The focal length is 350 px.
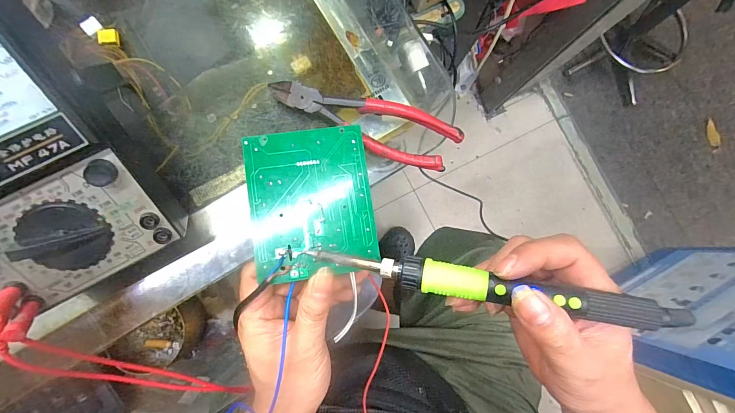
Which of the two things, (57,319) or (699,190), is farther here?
(699,190)

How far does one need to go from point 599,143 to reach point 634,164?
0.17 meters

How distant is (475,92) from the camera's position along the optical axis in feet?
4.03

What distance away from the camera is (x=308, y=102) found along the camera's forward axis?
0.28 meters

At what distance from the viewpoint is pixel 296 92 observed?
0.909 feet

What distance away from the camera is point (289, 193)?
0.863ft

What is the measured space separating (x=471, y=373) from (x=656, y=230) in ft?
4.72

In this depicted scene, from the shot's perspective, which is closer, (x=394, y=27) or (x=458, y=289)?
(x=458, y=289)

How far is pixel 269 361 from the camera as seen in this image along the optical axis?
0.851 ft

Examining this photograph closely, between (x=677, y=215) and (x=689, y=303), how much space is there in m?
0.89

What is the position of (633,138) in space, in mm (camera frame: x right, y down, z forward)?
(1129, -290, 1476)

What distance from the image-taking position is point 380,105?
27.7 cm

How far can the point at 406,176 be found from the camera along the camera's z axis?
1116 millimetres

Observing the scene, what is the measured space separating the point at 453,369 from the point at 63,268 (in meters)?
0.45

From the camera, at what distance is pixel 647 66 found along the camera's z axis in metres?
1.45

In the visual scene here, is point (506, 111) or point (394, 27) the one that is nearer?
point (394, 27)

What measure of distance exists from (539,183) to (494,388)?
36.55 inches

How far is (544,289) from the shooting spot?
0.679ft

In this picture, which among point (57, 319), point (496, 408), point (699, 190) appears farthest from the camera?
point (699, 190)

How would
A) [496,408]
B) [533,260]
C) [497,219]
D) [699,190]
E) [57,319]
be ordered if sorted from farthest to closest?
[699,190]
[497,219]
[496,408]
[57,319]
[533,260]

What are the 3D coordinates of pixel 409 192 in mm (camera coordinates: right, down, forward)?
(136, -45, 1119)

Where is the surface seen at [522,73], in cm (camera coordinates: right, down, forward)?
(43.3, -37.4, 97.3)

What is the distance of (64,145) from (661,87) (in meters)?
2.00
